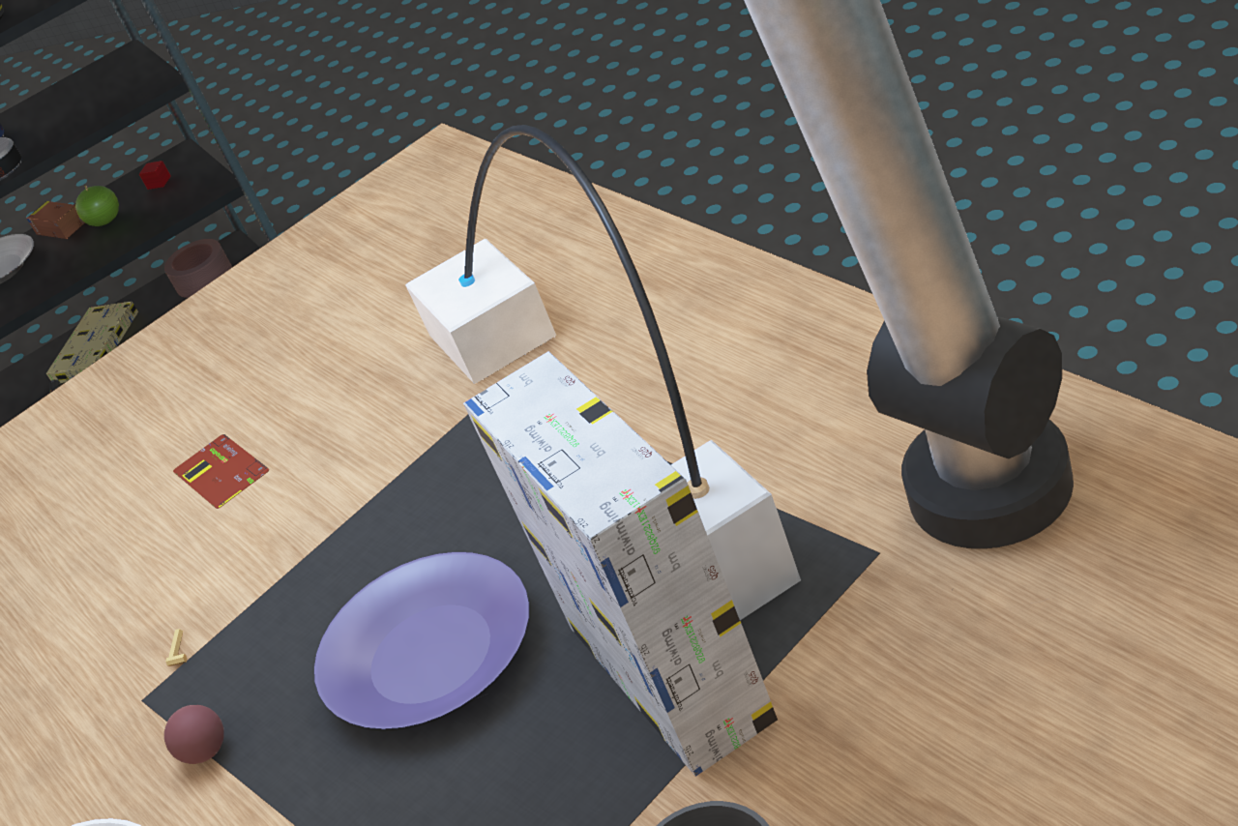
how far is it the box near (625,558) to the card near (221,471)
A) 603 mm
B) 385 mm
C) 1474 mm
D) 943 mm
A

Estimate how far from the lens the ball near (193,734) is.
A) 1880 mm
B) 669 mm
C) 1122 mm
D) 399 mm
C

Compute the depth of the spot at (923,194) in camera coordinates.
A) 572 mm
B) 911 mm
B

